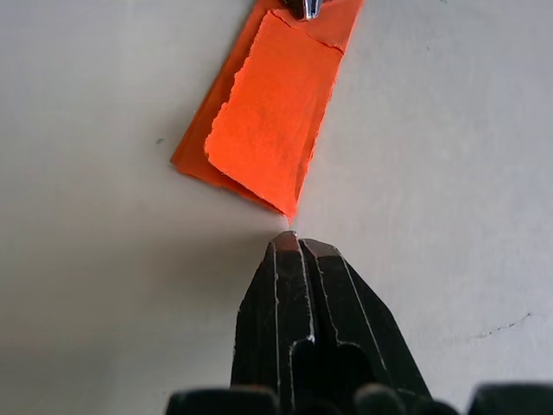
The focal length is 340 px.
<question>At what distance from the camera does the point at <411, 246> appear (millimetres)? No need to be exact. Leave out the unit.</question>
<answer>121</answer>
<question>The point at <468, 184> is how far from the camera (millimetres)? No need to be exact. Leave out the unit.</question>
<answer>137</answer>
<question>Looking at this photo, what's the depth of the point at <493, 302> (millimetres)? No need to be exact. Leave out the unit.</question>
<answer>125</answer>
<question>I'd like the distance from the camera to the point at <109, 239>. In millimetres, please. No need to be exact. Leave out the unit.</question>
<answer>96</answer>
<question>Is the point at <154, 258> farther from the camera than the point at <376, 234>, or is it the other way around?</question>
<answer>point at <376, 234></answer>
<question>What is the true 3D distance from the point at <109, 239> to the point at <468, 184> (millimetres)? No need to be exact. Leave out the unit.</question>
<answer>134</answer>
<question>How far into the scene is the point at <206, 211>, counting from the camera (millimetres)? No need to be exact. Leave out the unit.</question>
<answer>103</answer>
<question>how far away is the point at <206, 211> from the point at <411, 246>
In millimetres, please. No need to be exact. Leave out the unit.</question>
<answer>73</answer>
